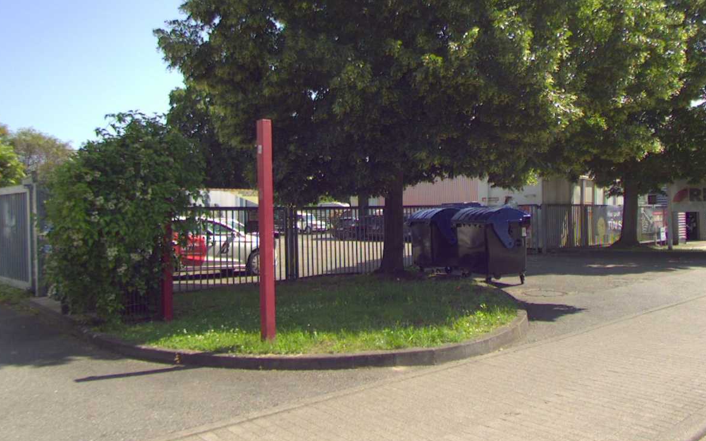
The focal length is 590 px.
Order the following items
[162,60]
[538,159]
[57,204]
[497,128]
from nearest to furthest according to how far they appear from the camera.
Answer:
[57,204]
[497,128]
[538,159]
[162,60]

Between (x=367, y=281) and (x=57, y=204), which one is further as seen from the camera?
(x=367, y=281)

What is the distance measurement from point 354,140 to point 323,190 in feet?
4.92

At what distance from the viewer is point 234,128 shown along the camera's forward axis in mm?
8932

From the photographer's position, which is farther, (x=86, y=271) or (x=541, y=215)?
(x=541, y=215)

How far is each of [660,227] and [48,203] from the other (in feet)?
81.6

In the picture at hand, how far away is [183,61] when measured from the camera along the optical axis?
30.2 feet

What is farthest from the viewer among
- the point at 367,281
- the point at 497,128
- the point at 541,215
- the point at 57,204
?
the point at 541,215

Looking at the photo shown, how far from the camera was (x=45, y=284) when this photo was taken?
6169mm

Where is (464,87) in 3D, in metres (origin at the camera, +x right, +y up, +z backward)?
(1.37, 1.59, -7.35)

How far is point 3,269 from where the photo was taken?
997cm

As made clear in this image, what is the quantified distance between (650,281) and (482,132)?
214 inches

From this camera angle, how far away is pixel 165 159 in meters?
6.53

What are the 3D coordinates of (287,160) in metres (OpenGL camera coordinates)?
(-0.98, 0.86, -8.84)

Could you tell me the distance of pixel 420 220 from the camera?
43.1ft

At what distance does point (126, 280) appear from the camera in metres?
6.94

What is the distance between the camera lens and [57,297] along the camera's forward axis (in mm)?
6278

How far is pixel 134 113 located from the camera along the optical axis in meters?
6.95

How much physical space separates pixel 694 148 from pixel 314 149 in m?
14.0

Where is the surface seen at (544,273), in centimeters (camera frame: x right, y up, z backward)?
(411, -108, -1299)

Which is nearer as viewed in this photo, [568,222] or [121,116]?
[121,116]

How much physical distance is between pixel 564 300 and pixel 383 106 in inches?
159

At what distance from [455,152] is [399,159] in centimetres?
122
